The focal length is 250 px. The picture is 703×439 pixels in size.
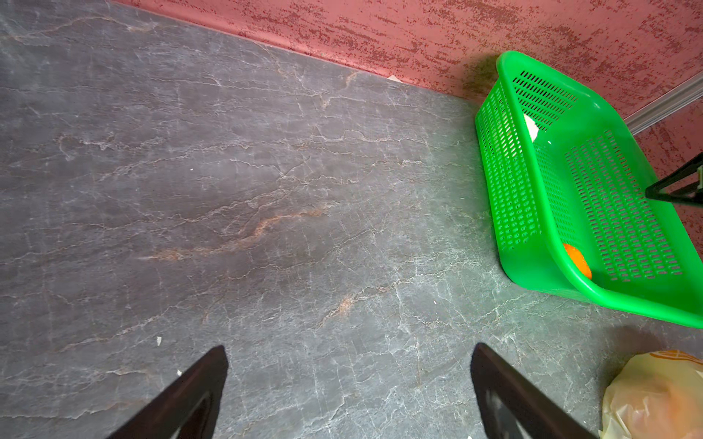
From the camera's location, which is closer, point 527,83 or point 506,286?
point 506,286

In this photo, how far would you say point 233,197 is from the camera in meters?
0.26

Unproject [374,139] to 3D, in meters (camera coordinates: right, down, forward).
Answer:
(0.036, -0.105, 0.358)

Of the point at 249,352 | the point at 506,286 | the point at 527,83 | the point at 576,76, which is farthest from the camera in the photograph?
the point at 576,76

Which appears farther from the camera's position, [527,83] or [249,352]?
[527,83]

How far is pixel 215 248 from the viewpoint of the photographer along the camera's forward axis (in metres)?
0.23

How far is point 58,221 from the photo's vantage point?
203 millimetres

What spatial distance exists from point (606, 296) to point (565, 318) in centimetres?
10.6

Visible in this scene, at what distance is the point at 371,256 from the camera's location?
28.1cm

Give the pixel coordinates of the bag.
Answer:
(654, 395)

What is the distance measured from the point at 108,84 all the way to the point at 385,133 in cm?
32.9

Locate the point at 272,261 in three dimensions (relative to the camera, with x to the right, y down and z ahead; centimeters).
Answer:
(-7.6, 4.0, 24.5)

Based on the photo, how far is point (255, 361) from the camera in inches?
8.17

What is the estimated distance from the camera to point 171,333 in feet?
0.65

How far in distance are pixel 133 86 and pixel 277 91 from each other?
15.7 centimetres

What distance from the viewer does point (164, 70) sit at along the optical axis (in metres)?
0.29

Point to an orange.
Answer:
(577, 262)

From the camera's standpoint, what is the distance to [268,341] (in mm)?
217

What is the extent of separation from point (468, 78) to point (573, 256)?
0.34 metres
